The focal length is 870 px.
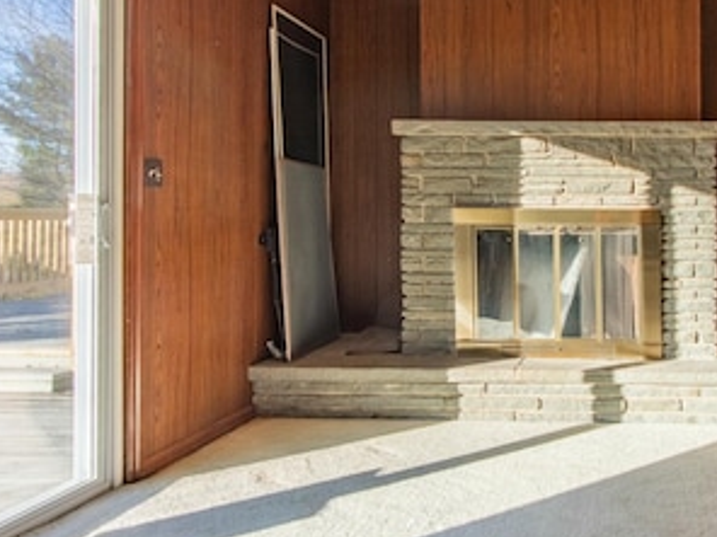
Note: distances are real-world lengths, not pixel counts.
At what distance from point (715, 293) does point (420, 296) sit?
5.19 ft

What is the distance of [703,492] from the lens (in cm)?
297

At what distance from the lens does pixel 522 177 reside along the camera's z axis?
15.2 feet

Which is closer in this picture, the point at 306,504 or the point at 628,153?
the point at 306,504

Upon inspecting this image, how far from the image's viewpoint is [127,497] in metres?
3.21

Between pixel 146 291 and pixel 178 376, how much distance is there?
456 mm

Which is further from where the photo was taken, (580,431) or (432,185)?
(432,185)

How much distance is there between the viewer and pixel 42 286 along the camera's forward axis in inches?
122

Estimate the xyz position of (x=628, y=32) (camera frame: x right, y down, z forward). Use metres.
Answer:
(1.46, -1.28, 4.68)

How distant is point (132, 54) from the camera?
135 inches

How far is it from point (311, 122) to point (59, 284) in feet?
8.20

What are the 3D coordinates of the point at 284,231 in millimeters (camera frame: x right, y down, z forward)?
(-379, -192, 4742)

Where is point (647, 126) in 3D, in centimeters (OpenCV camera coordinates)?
(151, -74, 448)

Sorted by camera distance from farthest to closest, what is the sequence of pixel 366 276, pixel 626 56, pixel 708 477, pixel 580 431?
pixel 366 276
pixel 626 56
pixel 580 431
pixel 708 477

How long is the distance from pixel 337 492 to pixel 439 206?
2.03 m

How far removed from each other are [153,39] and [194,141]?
0.48 metres

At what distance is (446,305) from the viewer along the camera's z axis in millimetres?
4755

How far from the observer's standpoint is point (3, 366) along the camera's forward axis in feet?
9.77

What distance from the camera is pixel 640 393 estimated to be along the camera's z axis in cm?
415

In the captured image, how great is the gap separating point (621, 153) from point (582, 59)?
58 cm

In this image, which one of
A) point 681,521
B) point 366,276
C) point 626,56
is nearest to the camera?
point 681,521

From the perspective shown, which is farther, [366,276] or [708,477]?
[366,276]

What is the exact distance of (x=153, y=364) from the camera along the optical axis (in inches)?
139
